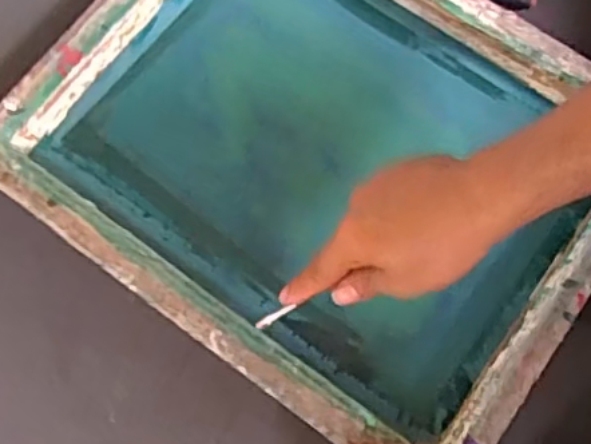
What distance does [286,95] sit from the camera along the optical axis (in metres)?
0.643

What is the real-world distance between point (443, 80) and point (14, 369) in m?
0.411

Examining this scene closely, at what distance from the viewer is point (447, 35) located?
0.644 m

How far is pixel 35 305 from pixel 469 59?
1.334 feet

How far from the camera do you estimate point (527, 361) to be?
54.4 centimetres

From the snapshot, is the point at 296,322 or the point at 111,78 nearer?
the point at 296,322

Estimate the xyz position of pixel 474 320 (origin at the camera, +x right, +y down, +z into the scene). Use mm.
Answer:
(140, 76, 586)

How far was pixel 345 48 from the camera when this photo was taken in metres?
0.650

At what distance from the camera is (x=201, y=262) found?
2.010ft

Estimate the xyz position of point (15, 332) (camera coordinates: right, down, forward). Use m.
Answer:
(-0.214, 0.084, 0.605)

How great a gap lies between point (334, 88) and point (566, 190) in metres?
0.264

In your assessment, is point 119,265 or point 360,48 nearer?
point 119,265

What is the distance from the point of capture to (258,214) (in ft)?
2.042

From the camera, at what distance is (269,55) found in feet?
2.144

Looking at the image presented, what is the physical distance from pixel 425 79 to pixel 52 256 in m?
0.337

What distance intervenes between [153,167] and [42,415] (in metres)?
0.206

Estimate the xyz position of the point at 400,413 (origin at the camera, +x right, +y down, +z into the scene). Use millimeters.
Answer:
(80, 144, 574)

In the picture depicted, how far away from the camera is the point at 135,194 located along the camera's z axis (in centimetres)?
62.6

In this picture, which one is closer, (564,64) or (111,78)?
(564,64)

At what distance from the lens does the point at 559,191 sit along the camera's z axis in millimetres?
426

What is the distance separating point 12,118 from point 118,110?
0.269 ft
